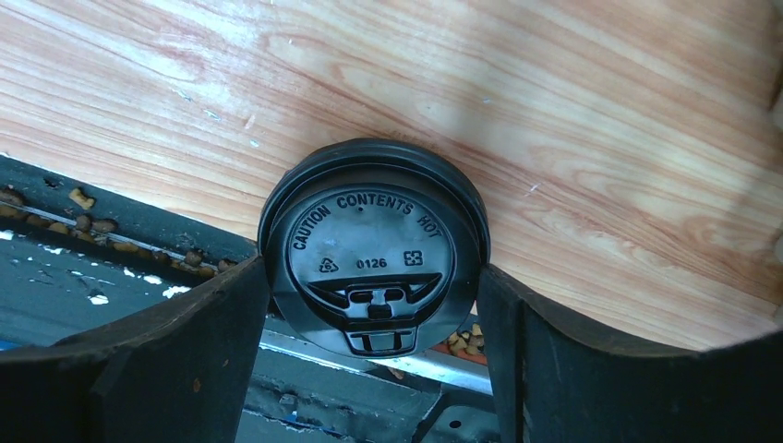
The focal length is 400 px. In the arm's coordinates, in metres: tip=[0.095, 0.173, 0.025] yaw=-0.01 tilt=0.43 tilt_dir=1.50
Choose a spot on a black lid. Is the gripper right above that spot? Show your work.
Black lid: at (373, 231)
Where the gripper would land: (371, 267)
Gap right in the image ≈ 0.001 m
Gap up in the image ≈ 0.021 m
Image right, in the arm's axes = (cos(yaw), sin(yaw)) = (cos(-0.01), sin(-0.01)) = (1.000, -0.010)
Image up, in the arm's axes = (-sin(yaw), cos(yaw)) = (0.010, 1.000)
Move = gap right · image right + gap up · image up = 0.001 · (1.000, -0.010) + 0.021 · (0.010, 1.000) = (0.001, 0.021) m
Goal = tip + move = (0.095, 0.173) + (0.001, 0.021) = (0.096, 0.194) m
Length of the move = √(0.001² + 0.021²) = 0.021 m
Lined up (within 0.02 m)? 0.021 ≥ 0.02, so no
